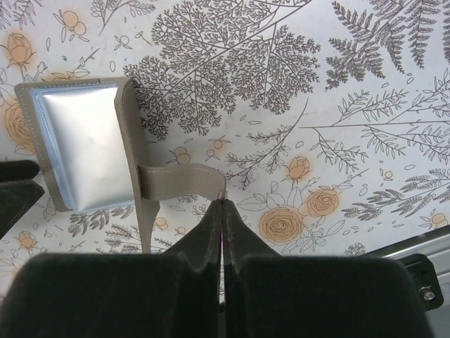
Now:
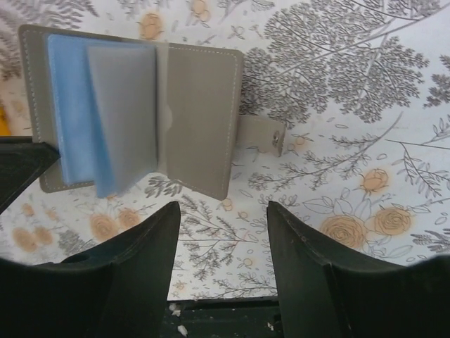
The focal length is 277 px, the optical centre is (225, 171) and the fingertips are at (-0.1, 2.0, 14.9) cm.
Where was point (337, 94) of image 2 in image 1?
[243, 91]
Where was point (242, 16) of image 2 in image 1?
[124, 24]
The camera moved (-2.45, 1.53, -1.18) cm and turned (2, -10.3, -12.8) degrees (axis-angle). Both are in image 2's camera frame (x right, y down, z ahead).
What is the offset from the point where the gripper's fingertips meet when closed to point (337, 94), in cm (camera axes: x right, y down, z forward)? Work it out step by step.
Same point in image 1: (243, 91)
Lens distortion: small
Corrected for the turn = (243, 91) rotated by (-2, 10.3, 12.8) degrees = (310, 111)
Shift in x = 310 − 337 = -27 px
Pixels from centre = 310 − 225 = 85 px
Depth = (focal length × move right − pixels from centre × move ahead) ÷ shift = (277 × (-2.45) − 85 × (-1.18)) ÷ (-27) = (-678.65 − (-100.3)) ÷ (-27) = -578.35 ÷ (-27) = 21.4 cm
Right of the camera ≈ 8.8 cm
Down from the camera ≈ -6.0 cm
Offset = (right, down, depth) − fingertips = (8.8, -6.0, 21.4) − (-0.1, 2.0, 14.9) = (8.9, -8.0, 6.5) cm
Would the fingertips close on that exact spot? no
